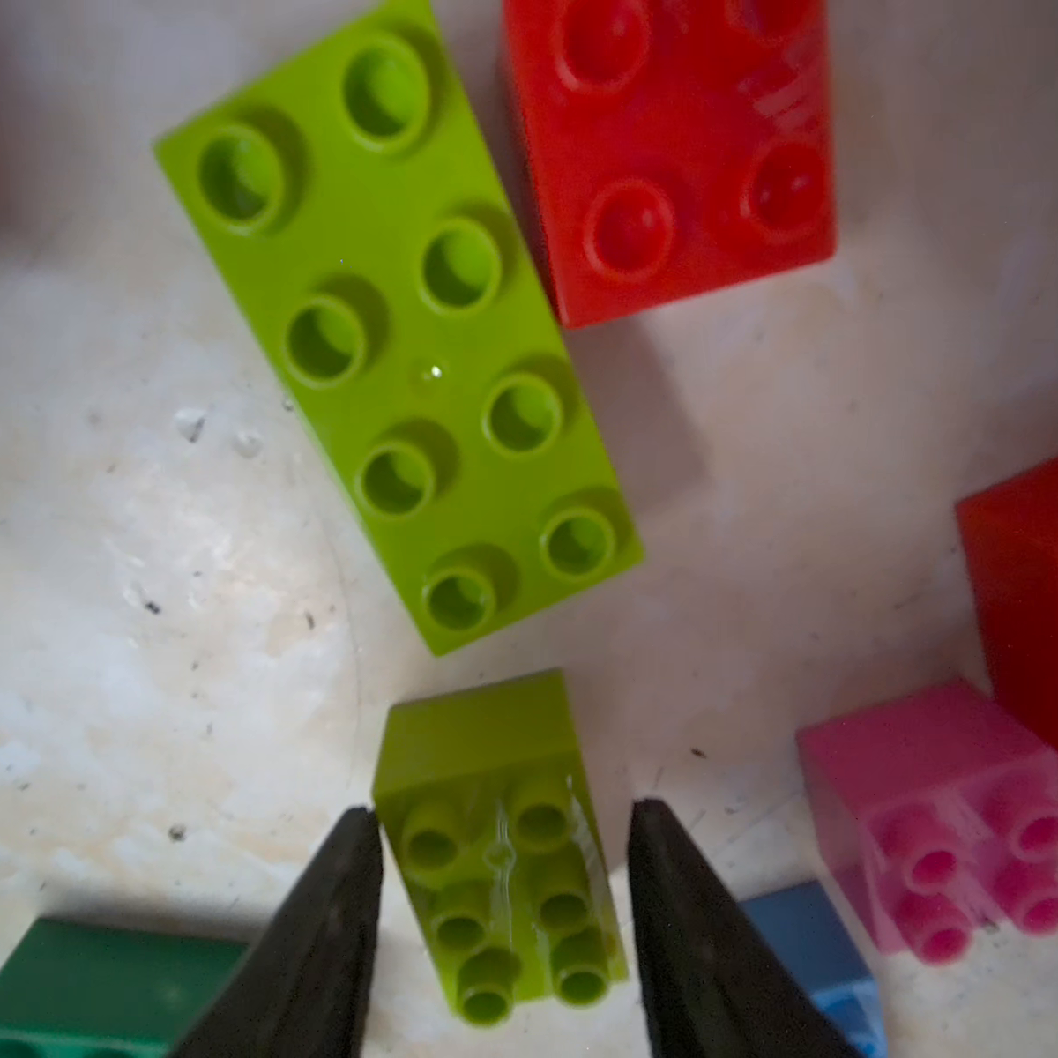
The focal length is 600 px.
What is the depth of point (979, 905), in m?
0.097
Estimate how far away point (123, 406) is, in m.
0.088
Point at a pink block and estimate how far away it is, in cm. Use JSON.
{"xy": [937, 815], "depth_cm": 9.2}
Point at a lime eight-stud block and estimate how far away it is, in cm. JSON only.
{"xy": [404, 339], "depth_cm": 6.7}
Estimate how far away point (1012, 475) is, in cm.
9.6
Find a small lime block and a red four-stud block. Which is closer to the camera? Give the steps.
Small lime block: at (503, 877), depth ≈ 9.1 cm
Red four-stud block: at (668, 157), depth ≈ 6.2 cm
Depths: 6.2 < 9.1
Closer: red four-stud block
